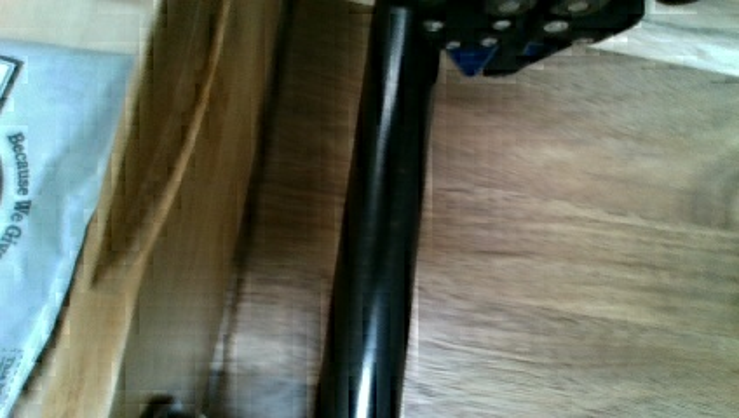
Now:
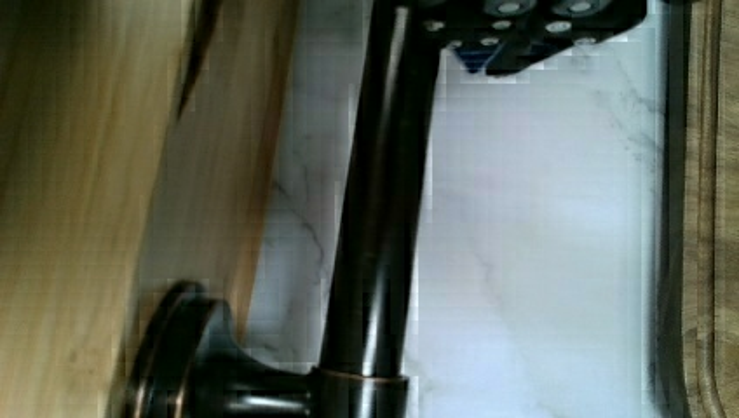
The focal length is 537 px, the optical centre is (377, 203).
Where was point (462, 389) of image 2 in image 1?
out of view
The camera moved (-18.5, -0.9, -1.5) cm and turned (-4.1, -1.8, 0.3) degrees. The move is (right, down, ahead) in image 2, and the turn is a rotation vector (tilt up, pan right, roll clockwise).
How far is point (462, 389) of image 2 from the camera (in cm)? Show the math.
Same point in image 1: out of view, so can't triangulate
Depth ≈ 22.1 cm
